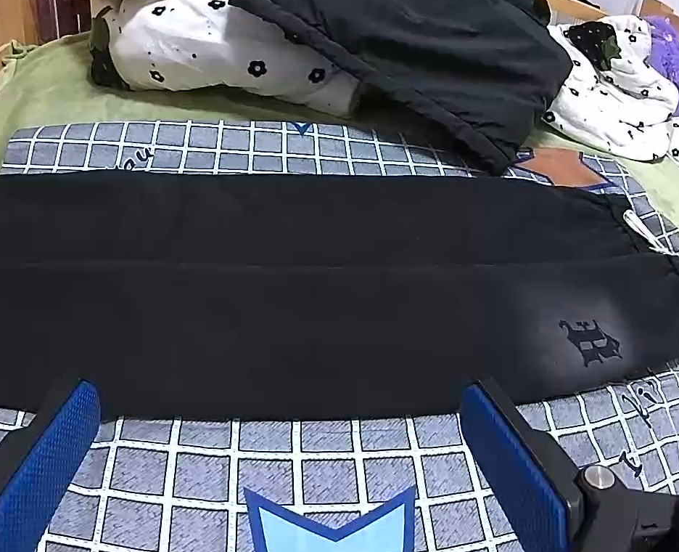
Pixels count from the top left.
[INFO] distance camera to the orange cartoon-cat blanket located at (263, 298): not in frame
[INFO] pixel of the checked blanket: (171, 486)
